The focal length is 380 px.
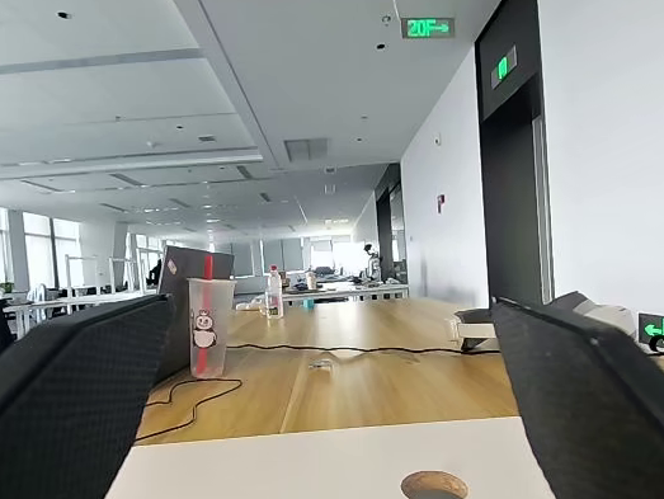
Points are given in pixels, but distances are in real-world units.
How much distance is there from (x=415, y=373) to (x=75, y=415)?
1.880 feet

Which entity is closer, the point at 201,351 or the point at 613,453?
the point at 613,453

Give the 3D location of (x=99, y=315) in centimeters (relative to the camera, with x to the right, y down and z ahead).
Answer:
(-4.1, 1.2, 6.8)

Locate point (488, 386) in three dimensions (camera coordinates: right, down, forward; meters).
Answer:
(0.211, 0.185, 0.498)

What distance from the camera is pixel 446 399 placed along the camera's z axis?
1.511 ft

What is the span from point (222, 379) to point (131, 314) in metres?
0.613

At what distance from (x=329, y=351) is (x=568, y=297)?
17.37 inches

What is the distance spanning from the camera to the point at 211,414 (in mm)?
472

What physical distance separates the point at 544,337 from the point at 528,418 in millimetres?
20

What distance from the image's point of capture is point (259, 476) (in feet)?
1.009

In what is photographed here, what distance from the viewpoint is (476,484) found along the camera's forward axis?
0.890ft

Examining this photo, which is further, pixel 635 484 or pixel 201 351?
pixel 201 351

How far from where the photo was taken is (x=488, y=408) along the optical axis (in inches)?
16.55

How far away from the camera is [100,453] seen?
0.064 metres

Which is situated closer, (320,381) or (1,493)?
(1,493)

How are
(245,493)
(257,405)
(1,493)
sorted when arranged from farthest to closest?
(257,405)
(245,493)
(1,493)

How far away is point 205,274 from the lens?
0.666 m

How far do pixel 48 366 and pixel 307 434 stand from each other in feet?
1.219

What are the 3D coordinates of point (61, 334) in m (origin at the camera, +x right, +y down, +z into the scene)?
(-0.042, 0.013, 0.060)

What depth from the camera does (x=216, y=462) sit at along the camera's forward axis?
0.338 meters

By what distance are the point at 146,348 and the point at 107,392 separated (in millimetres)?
15

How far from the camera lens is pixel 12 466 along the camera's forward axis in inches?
1.84

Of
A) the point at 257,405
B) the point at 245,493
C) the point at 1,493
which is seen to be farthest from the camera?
the point at 257,405
